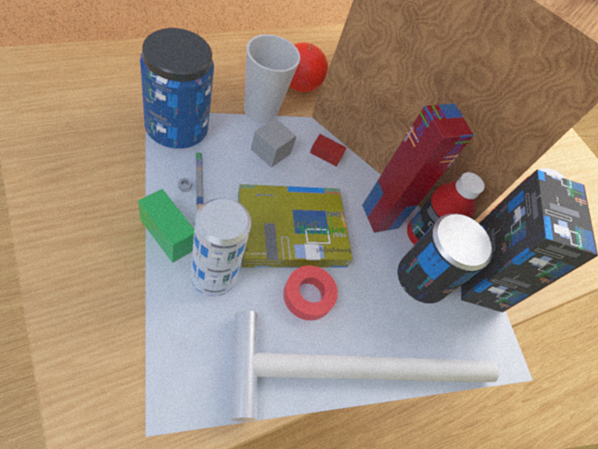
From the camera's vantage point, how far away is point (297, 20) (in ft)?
3.33

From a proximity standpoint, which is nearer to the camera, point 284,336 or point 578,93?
point 578,93

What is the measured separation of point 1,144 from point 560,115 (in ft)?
2.13

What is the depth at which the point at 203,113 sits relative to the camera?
600 millimetres

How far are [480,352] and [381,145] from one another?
0.31 metres

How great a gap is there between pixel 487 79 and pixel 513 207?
0.511 feet

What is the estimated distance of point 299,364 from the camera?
49.8 cm

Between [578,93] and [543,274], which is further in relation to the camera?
[543,274]

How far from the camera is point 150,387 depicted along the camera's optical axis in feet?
1.56

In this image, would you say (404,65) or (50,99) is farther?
(50,99)

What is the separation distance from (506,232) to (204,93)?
40.3cm

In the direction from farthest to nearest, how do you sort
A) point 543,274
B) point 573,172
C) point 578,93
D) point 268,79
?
point 573,172, point 268,79, point 543,274, point 578,93

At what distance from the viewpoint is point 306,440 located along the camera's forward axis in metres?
1.08

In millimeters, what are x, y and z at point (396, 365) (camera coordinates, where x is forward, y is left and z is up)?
(522, -109, -159)

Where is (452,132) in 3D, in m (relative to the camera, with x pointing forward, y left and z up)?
(0.483, -0.160, 0.096)

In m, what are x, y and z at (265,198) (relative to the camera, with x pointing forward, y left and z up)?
(0.600, 0.044, 0.034)

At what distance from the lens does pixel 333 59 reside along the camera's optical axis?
24.93 inches

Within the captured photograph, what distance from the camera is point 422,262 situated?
55.0 cm

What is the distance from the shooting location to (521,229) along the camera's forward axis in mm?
524

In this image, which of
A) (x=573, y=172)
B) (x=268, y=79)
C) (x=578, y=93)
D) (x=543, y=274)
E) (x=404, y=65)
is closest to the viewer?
(x=578, y=93)

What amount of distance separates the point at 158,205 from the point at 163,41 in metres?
0.19

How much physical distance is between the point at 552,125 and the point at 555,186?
2.88 inches

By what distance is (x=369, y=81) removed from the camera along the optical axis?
2.014ft
